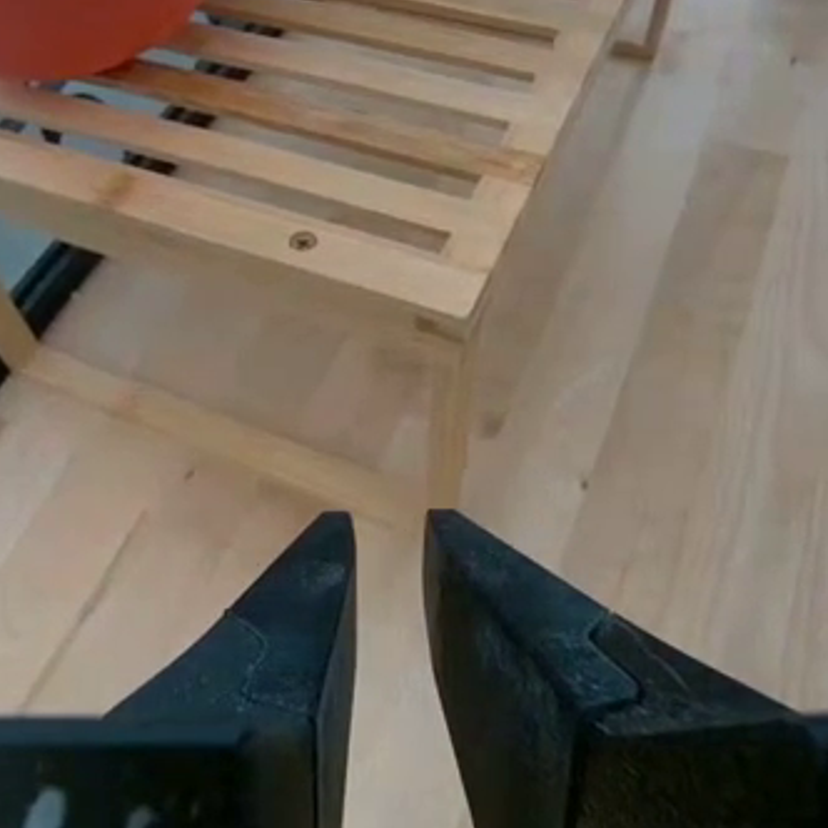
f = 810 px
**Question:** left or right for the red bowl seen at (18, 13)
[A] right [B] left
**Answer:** [B]

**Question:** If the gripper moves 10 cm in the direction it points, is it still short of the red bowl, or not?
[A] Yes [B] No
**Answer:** [A]

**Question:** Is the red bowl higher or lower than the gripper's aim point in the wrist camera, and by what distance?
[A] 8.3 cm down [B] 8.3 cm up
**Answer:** [B]

